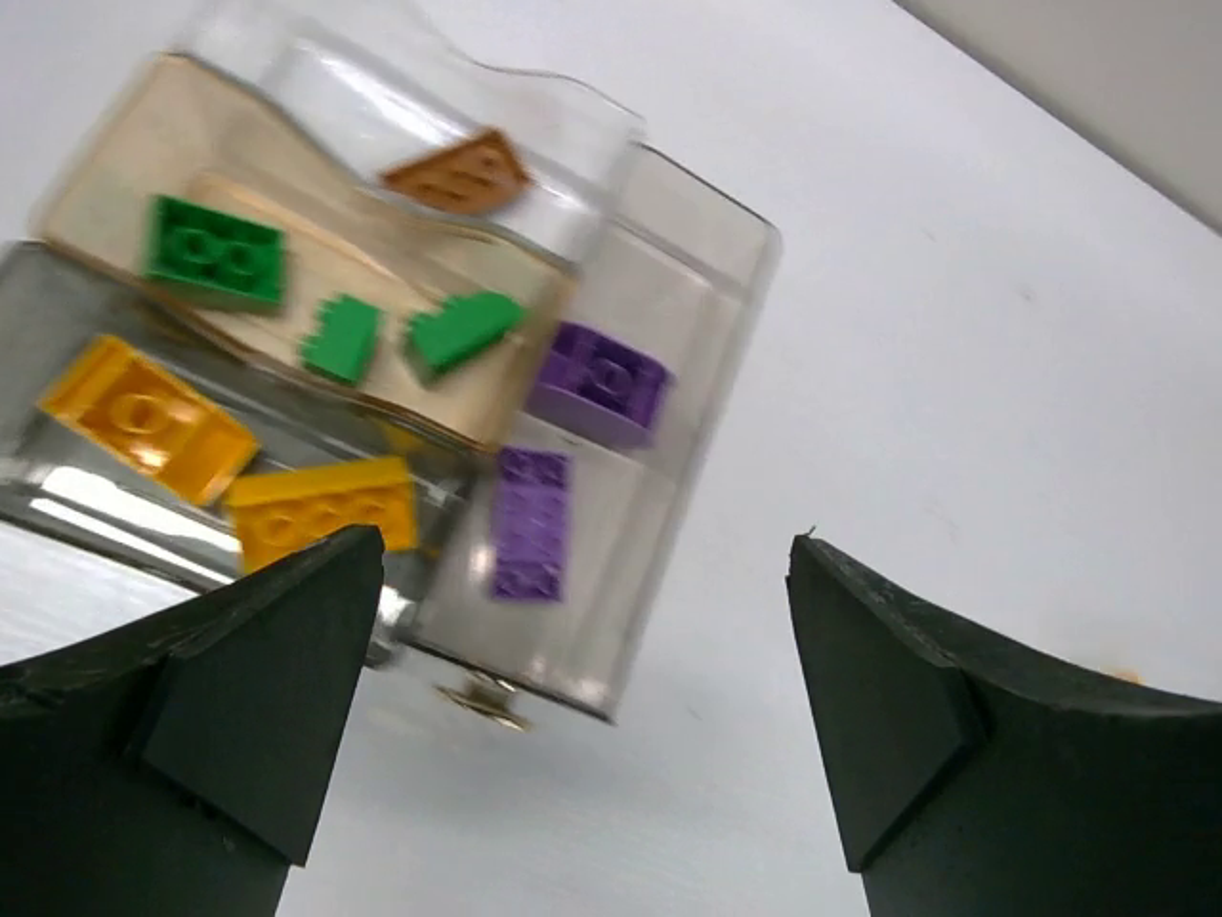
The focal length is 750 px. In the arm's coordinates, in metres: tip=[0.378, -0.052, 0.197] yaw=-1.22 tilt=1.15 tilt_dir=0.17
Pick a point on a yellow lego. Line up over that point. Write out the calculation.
Yellow lego: at (111, 396)
Spot straight below the gripper: (435, 594)
Gap right in the picture ≈ -0.118 m
Gap up in the picture ≈ 0.060 m
Picture right, in the arm's axes = (cos(yaw), sin(yaw)) = (cos(-1.22), sin(-1.22)) = (0.344, -0.939)
Picture up, in the arm's axes = (-sin(yaw), cos(yaw)) = (0.939, 0.344)
Move = gap right × picture right + gap up × picture up = -0.118 × (0.344, -0.939) + 0.060 × (0.939, 0.344) = (0.016, 0.131) m
Goal = tip + move = (0.378, -0.052) + (0.016, 0.131) = (0.394, 0.079) m
Distance to move = √(0.016² + 0.131²) = 0.132 m
Lined up already (within 0.02 m)? 0.132 ≥ 0.02, so no
